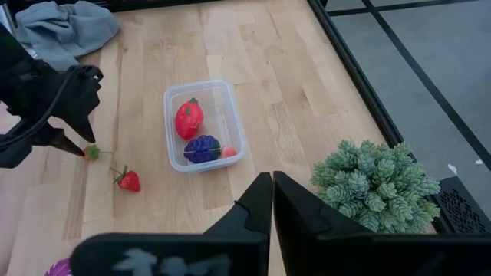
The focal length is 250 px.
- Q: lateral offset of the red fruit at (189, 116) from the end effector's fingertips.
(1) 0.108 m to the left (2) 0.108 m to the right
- 1
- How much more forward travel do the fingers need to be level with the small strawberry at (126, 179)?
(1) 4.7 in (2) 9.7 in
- 2
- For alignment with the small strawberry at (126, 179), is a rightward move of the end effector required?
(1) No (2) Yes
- 1
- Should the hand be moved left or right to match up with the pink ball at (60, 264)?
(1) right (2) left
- 2
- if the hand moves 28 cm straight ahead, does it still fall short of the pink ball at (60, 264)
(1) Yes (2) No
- 2
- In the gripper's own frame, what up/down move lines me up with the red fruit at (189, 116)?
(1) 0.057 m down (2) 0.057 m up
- 1
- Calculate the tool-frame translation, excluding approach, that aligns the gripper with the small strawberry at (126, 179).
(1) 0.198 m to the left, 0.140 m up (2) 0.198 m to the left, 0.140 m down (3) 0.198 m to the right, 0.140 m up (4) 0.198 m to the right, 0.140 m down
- 2
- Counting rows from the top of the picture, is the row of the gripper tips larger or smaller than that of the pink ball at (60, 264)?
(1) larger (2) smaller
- 2
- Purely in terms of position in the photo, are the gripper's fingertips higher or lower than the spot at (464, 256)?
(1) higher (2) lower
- 1
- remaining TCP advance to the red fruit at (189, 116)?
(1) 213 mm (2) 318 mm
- 2
